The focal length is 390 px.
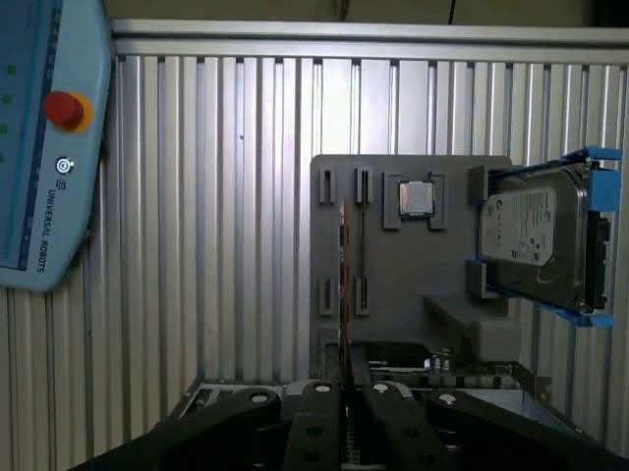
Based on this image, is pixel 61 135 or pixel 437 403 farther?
pixel 61 135

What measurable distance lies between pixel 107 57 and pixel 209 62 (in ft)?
0.304

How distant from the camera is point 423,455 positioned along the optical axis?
3.13 inches

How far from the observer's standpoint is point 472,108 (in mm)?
395

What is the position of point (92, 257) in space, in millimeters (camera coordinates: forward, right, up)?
(397, -229, -19)

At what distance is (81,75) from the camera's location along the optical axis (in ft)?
1.154

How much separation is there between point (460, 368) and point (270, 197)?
239 mm

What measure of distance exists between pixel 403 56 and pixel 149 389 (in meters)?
0.433

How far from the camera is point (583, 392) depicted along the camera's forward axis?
1.357ft

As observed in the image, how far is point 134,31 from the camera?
0.386m

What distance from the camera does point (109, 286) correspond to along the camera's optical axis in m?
0.399

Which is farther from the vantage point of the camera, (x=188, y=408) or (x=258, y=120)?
(x=258, y=120)

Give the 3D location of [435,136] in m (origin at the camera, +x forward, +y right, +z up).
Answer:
(0.395, 0.123, 0.105)

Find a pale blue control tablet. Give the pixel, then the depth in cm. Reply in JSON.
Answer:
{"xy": [39, 146], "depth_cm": 35.8}

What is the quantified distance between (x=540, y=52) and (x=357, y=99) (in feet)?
0.636

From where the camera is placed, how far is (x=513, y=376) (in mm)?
323

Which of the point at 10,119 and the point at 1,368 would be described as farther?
the point at 1,368

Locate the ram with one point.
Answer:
[344, 284]

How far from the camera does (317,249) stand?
397 millimetres
